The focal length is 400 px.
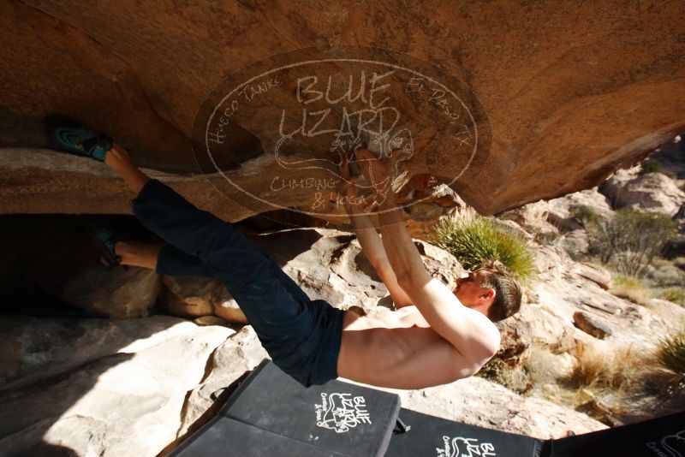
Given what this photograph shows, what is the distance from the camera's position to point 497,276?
7.59 ft

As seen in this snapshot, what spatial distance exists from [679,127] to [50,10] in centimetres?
336

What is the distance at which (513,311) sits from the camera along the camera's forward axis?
2.41m

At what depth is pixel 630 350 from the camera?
6.03 meters

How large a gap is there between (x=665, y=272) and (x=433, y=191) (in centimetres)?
1528

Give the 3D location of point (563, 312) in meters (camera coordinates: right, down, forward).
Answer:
(4.28, 1.63, 7.69)

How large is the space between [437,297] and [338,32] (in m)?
1.20

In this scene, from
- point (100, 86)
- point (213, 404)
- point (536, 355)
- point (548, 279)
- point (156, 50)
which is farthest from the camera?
point (548, 279)

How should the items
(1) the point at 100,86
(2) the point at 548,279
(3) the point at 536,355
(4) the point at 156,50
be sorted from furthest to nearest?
(2) the point at 548,279
(3) the point at 536,355
(1) the point at 100,86
(4) the point at 156,50

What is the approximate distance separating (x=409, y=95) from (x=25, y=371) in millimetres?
3472

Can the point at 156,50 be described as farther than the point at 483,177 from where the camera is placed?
No

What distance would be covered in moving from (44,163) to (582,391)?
6161 millimetres

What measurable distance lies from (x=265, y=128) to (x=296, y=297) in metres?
1.03

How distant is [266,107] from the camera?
219 cm

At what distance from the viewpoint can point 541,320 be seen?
6352 mm

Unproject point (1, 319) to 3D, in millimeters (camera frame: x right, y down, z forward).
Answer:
(-2786, 745, 3250)

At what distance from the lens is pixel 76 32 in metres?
2.10

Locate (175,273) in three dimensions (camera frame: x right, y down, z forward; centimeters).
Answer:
(-101, 27, 239)

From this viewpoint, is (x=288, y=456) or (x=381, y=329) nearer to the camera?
(x=381, y=329)

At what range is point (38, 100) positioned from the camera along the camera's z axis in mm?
2293

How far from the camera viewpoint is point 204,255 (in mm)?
1912

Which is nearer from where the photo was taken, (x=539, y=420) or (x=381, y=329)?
(x=381, y=329)

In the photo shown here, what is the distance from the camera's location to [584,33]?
1544 millimetres
